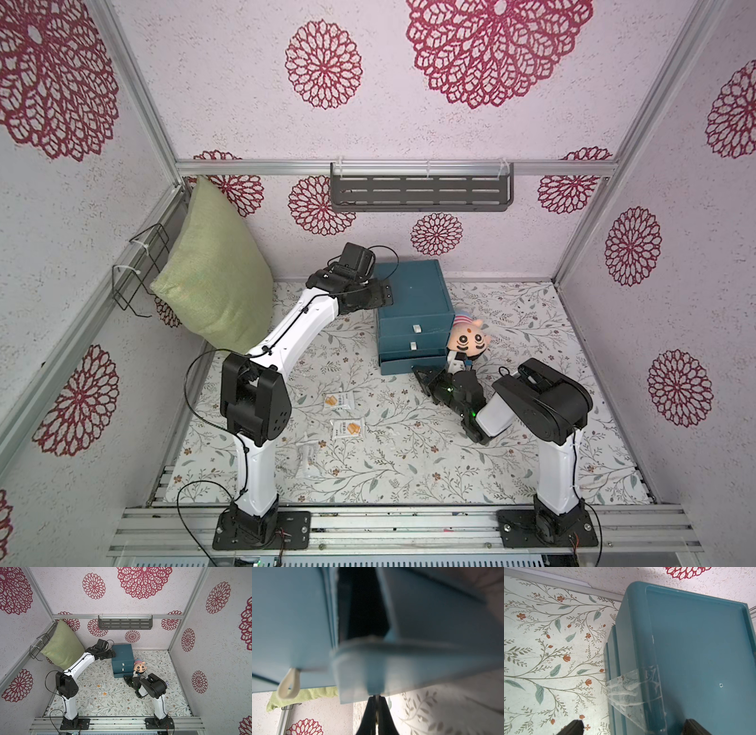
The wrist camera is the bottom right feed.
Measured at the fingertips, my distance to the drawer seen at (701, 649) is 9.5 cm.
